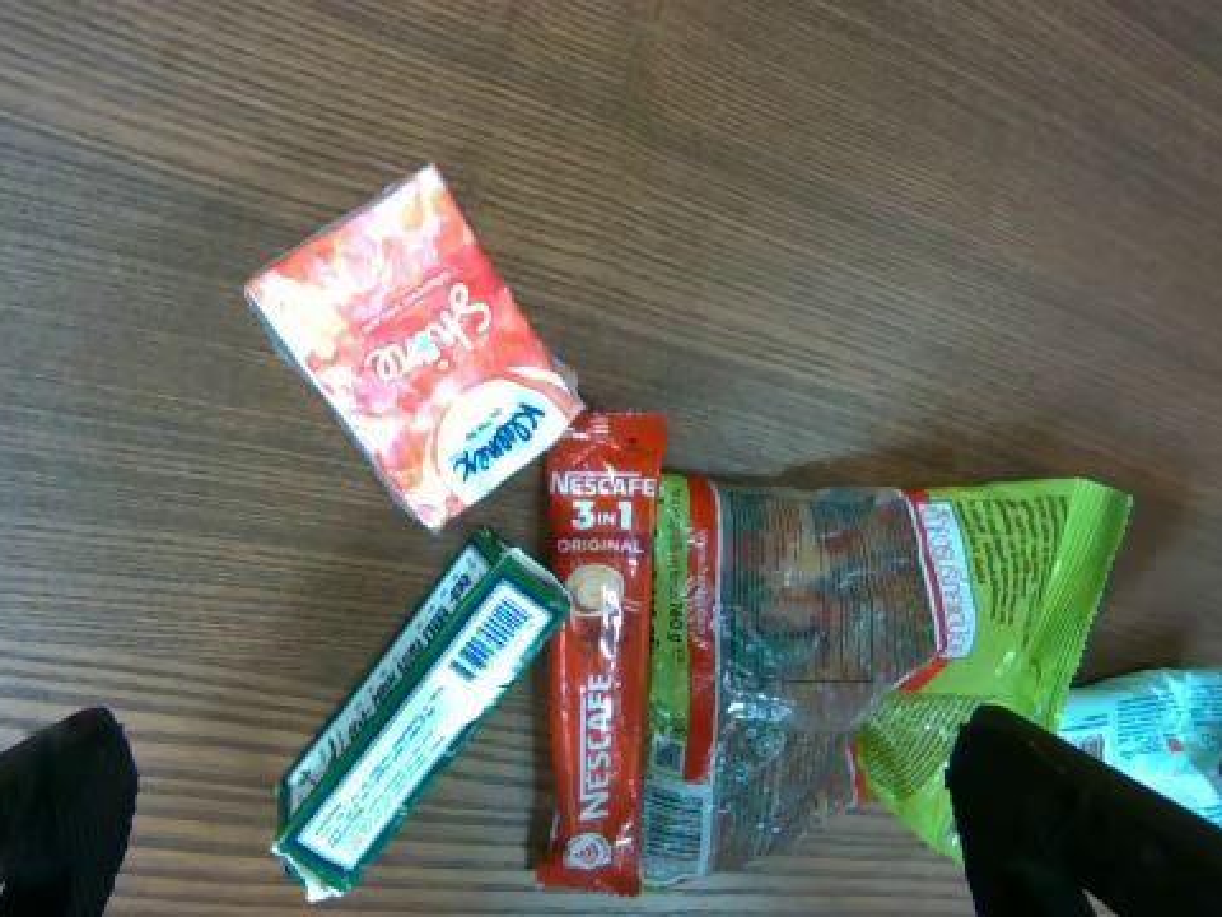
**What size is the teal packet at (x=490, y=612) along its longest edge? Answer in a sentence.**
Based on the photo, the length of the teal packet at (x=490, y=612) is estimated at 3.9 in.

